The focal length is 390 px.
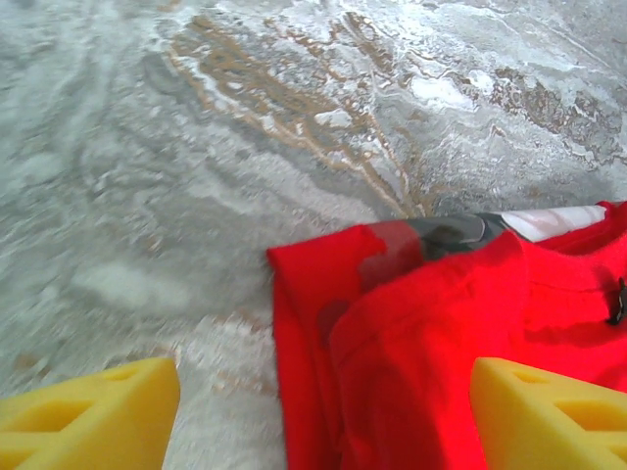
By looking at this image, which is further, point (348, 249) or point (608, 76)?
point (608, 76)

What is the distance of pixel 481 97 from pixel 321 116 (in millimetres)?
95

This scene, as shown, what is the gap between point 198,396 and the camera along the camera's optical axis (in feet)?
0.405

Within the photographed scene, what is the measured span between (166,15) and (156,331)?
0.352 ft

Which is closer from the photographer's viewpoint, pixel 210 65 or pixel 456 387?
pixel 456 387

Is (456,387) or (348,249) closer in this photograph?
(456,387)

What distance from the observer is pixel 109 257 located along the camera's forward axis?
11.7 cm

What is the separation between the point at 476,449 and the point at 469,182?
0.121m

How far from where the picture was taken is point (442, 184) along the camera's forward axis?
17.8 centimetres

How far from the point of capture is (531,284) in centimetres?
13.2

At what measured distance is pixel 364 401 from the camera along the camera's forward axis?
4.62 inches

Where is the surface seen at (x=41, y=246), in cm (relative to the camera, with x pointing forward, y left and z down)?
(11.0, 8.0, 0.3)

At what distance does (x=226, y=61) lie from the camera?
13.9 cm

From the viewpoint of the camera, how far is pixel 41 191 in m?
0.111

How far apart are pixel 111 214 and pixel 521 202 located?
0.190 meters

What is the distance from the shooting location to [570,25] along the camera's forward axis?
23.8 cm

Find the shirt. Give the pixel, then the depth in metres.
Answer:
(441, 343), 0.110 metres

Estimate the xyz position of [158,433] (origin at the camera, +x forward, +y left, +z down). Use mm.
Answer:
(85, 36, 44)
